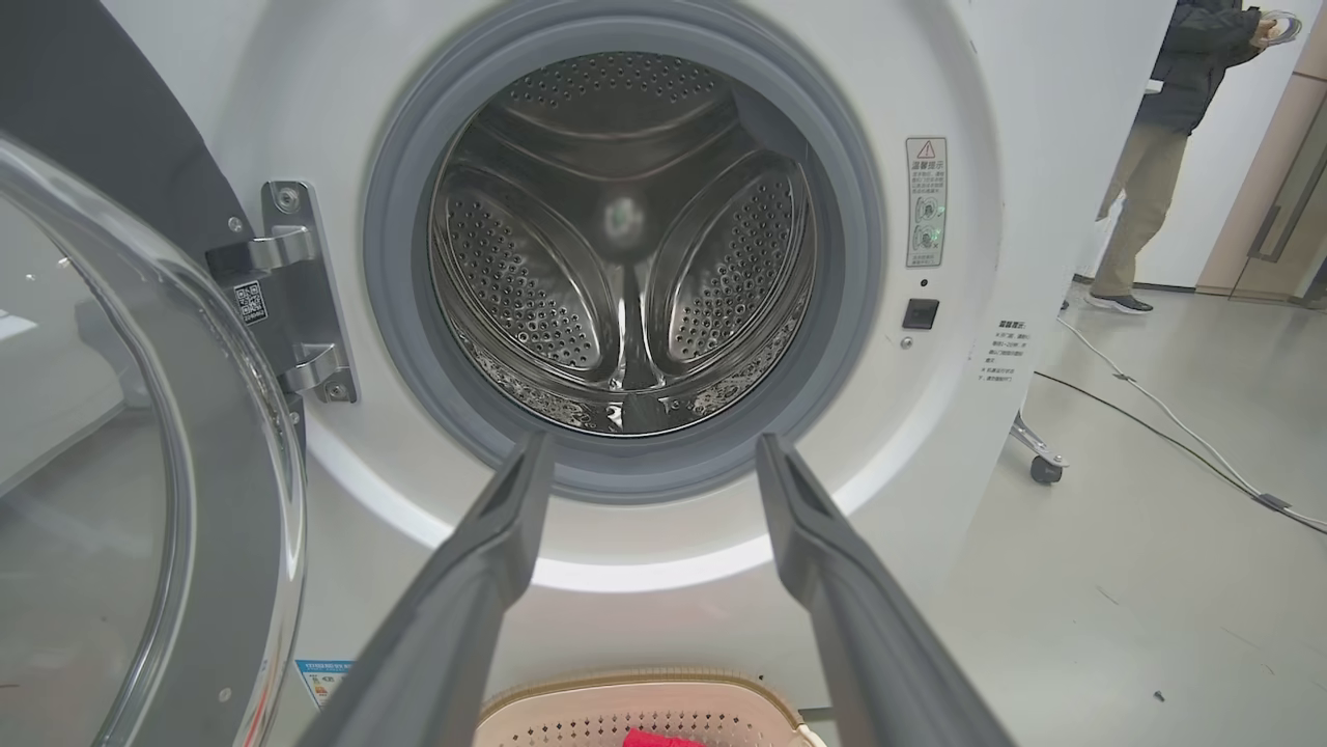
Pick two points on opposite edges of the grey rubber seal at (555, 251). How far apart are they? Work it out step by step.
Real size ~ 28.5 cm
Edges: (364, 251), (883, 251)
Apparent size = 883 - 364 = 519 px
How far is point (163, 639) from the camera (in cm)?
18.4
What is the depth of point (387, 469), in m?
0.33
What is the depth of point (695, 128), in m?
0.48
